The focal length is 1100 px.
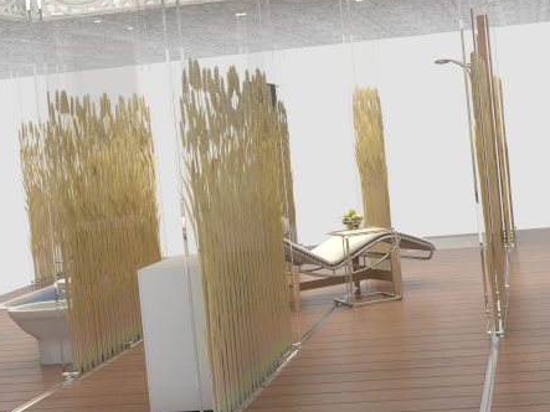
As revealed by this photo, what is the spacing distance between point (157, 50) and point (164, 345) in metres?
11.7

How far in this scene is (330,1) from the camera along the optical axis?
40.7 ft

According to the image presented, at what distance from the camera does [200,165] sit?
516 cm

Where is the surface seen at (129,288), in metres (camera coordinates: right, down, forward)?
(-0.98, 0.55, 7.61)

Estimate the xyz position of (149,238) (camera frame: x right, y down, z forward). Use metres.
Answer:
(-0.90, 0.23, 8.05)

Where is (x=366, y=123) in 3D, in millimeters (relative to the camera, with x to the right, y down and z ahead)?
(868, -780, 10340)

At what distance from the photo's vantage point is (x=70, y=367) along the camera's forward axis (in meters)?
6.78

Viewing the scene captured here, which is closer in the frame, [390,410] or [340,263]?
[390,410]

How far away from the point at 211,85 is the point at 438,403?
1.89 m

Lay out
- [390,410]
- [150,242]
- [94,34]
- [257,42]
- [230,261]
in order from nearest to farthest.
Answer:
[390,410], [230,261], [257,42], [94,34], [150,242]

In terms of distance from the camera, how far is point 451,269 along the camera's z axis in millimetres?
9726

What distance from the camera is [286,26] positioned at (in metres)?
14.8

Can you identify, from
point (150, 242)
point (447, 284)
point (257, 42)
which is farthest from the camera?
point (447, 284)

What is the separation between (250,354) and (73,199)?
1.73m

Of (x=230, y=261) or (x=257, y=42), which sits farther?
(x=257, y=42)

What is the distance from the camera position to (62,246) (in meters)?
6.65

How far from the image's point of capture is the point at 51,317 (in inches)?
283

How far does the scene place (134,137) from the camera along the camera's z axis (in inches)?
311

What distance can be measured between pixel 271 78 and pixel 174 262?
4.92ft

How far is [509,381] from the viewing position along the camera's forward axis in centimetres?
547

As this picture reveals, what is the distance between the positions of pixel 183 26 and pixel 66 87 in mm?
1971

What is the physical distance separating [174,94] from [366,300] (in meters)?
3.81

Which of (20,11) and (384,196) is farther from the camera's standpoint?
(20,11)
